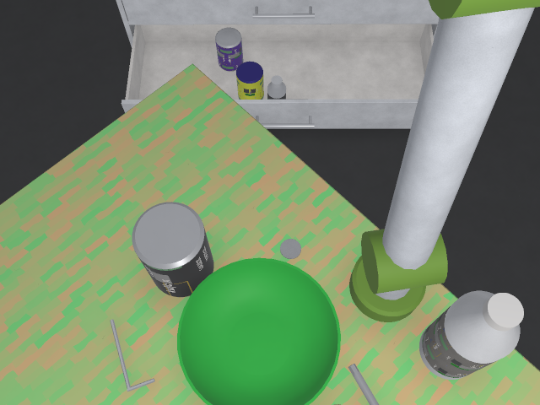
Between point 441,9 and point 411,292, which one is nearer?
point 441,9

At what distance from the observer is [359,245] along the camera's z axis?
2.267 feet

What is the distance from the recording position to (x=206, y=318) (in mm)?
639

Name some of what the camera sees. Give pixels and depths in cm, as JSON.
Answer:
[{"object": "bottle", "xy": [472, 334], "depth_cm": 50.7}, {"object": "coin", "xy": [290, 249], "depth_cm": 68.8}]

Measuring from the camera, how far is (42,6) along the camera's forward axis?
5.965 ft

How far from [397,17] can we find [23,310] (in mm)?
1263

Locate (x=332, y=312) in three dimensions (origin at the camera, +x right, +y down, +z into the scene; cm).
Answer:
(6.7, 11.8, 61.3)

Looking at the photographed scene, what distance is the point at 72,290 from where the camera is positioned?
0.669 metres

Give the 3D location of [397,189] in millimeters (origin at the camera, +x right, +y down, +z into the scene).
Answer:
(105, -11, 471)

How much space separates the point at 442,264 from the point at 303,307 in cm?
17.2

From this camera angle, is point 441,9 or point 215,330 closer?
point 441,9

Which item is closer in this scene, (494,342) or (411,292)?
(494,342)

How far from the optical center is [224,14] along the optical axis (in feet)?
5.077

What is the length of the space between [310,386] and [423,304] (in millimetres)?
166

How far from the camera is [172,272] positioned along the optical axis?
58.0cm

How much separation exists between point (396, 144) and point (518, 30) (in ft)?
4.260

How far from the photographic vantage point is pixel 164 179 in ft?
2.399

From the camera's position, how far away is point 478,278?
1.428 meters
